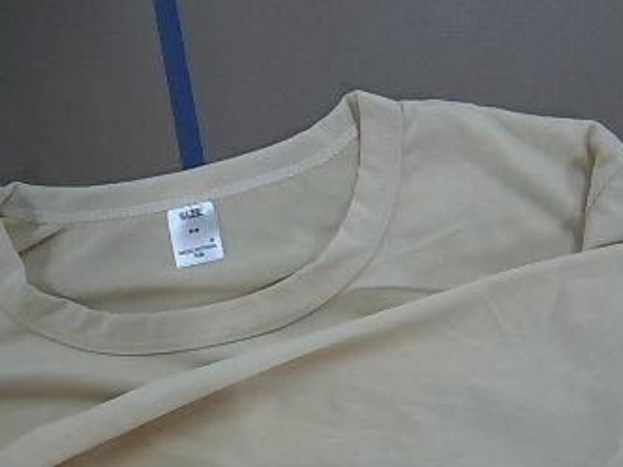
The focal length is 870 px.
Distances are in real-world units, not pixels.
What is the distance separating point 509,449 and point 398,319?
0.231ft

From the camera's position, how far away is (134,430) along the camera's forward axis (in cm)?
36.4

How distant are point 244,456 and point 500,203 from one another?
6.00 inches

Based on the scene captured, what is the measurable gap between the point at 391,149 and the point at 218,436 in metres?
0.142

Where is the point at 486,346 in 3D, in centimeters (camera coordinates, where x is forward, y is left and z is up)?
(36.5, -7.4, -4.7)

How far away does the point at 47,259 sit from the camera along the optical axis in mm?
377

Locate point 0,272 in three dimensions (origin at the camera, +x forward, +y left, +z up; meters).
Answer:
(0.374, 0.133, -0.017)

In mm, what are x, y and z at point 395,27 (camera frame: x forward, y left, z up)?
(385, -36, 90)

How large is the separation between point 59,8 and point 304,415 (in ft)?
0.685

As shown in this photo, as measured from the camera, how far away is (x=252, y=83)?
0.384 metres

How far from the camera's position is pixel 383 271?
37.2cm

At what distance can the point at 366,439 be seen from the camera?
0.362 m

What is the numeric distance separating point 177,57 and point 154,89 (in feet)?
0.056

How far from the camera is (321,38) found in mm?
385

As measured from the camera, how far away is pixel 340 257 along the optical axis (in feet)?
1.221

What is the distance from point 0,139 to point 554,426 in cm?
26.7

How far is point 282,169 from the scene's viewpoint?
37.8 centimetres

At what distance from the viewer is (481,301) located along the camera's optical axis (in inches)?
14.45

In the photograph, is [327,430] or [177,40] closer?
[327,430]
